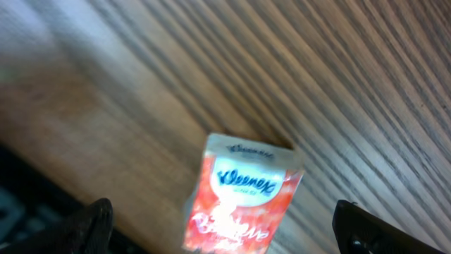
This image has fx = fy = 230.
the packet fingertip range (cm): 2.5
